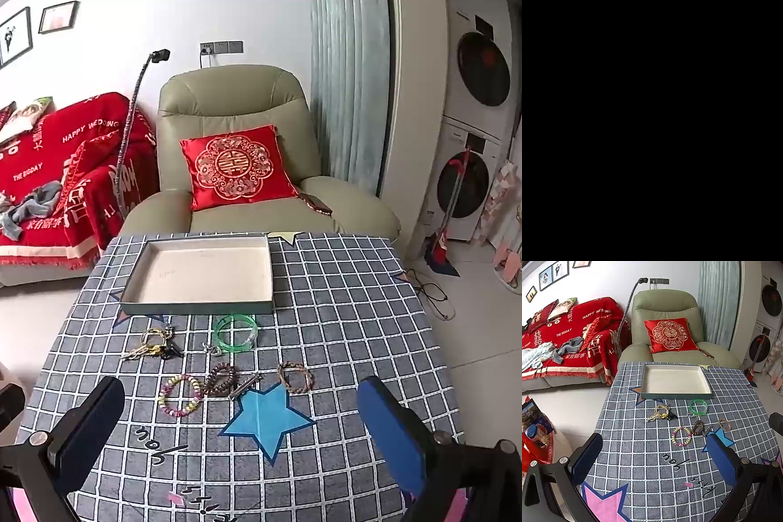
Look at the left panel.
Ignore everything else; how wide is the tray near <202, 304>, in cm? 30.3 cm
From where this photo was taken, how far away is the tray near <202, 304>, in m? 0.485 m
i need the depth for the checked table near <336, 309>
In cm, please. 49.8 cm
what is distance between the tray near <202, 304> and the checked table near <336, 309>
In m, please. 0.249 m
